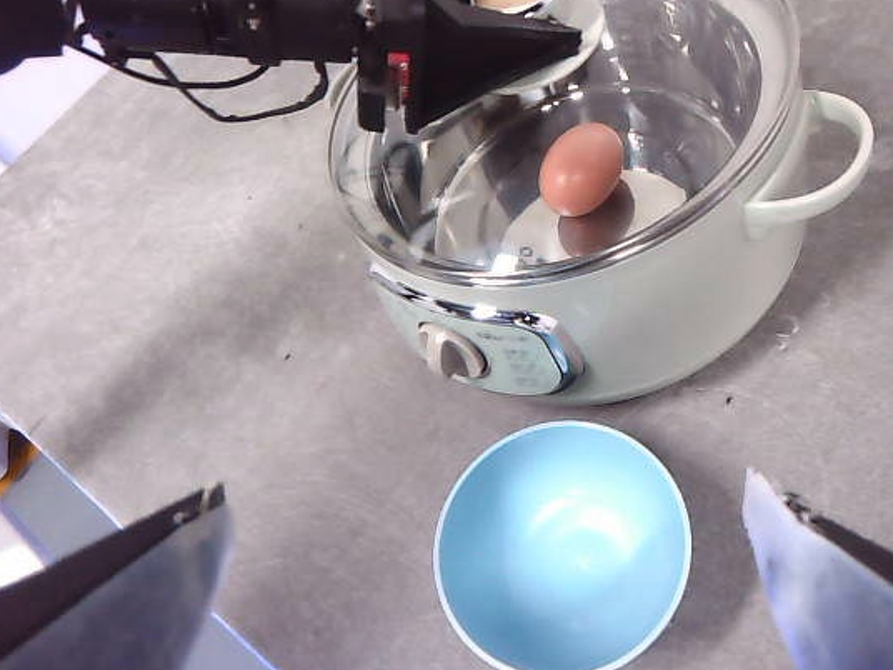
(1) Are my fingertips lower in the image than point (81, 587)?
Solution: No.
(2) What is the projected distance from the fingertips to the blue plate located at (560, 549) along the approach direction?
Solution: 21.2 cm.
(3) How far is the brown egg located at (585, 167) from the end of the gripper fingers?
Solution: 31.4 cm.
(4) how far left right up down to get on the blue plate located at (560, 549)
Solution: Right by 3.4 cm, down by 16.0 cm.
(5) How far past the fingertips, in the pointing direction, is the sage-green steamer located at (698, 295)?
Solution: 21.9 cm.
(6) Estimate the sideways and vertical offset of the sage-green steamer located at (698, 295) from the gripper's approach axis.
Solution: Right by 9.4 cm, down by 2.6 cm.
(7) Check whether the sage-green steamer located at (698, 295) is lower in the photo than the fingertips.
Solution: No.
